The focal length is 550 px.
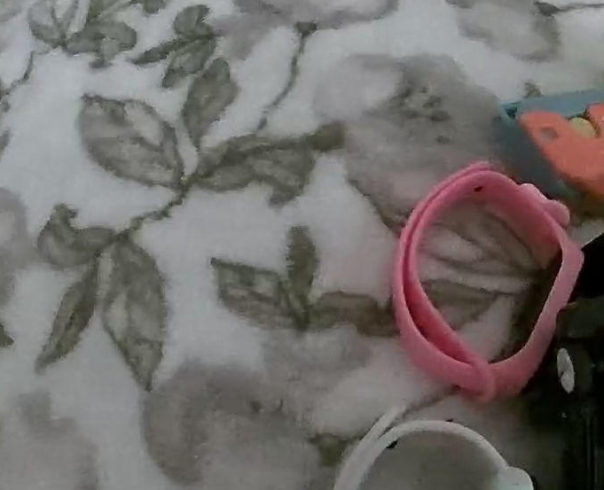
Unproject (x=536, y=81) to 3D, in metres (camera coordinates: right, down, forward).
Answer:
(0.081, -0.065, 0.184)

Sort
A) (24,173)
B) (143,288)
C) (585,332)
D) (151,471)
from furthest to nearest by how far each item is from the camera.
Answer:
(24,173)
(143,288)
(151,471)
(585,332)

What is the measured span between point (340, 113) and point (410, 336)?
8.1cm

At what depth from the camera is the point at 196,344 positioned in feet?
0.47

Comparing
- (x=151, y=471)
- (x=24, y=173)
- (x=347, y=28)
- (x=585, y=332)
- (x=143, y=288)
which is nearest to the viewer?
(x=585, y=332)

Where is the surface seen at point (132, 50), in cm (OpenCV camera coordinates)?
(-6.7, -7.7, 19.4)

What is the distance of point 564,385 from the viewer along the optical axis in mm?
107

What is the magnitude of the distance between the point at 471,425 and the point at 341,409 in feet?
0.11

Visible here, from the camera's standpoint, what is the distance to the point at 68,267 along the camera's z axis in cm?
15.4

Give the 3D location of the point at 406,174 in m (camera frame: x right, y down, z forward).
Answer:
(0.031, -0.022, 0.164)

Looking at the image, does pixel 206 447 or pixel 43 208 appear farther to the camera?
pixel 43 208

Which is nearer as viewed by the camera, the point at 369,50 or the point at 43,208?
the point at 43,208

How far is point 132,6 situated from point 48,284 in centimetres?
12.3

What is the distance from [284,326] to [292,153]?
0.06 m

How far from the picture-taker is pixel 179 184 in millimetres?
165

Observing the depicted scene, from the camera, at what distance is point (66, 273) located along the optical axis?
154mm

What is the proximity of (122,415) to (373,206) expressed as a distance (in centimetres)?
9.0

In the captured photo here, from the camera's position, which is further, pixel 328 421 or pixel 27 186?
pixel 27 186

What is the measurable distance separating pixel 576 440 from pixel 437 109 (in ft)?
0.38

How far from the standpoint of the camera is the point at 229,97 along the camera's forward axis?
180 mm

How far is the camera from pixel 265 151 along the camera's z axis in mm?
169

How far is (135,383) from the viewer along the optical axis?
0.14 m

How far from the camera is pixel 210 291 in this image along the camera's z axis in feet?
0.49
